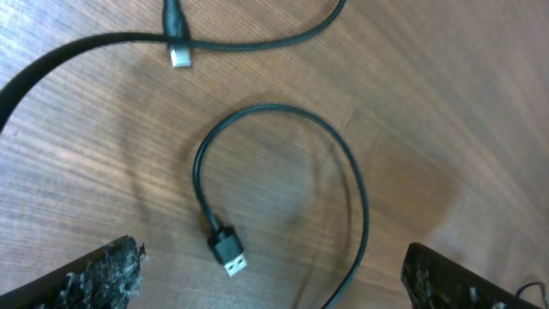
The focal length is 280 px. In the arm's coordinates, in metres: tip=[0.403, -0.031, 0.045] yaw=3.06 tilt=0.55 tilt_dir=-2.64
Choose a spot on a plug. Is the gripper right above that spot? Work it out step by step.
Plug: at (224, 241)
Going straight down, the gripper lands at: (222, 202)
Offset right in the picture ~ -0.003 m
Offset up in the picture ~ -0.017 m
Picture right, in the arm's axes = (cos(yaw), sin(yaw)) = (cos(3.06), sin(3.06)) = (-0.997, 0.082)
Picture up, in the arm's axes = (-sin(yaw), cos(yaw)) = (-0.082, -0.997)
Move = offset right * picture right + offset up * picture up = -0.003 * (-0.997, 0.082) + (-0.017) * (-0.082, -0.997) = (0.004, 0.017) m
New position = tip + move = (0.403, -0.031) + (0.004, 0.017) = (0.407, -0.014) m
Distance to move = sqrt(0.004**2 + 0.017**2) = 0.017 m
Lined up (within 0.02 m)? 0.017 < 0.02, so yes
